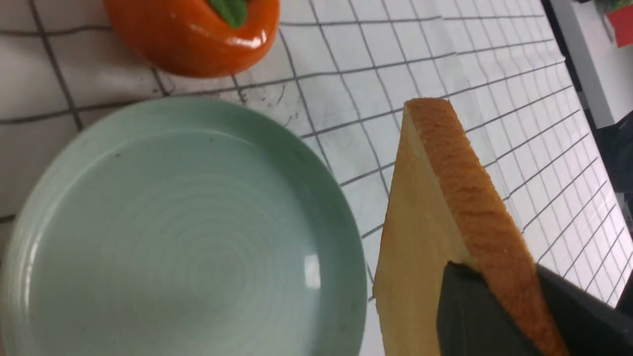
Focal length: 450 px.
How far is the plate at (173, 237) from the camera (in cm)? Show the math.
Actual size ≈ 18.5 cm
Opposite edges: (14, 226), (356, 226)
Size in pixels = 356 - 14 = 342 px
Distance = focal length * actual size / size in pixels = 450 * 18.5 / 342 = 24.3 cm
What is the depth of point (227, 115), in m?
0.253
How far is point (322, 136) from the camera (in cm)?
32.2
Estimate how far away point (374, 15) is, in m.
0.418
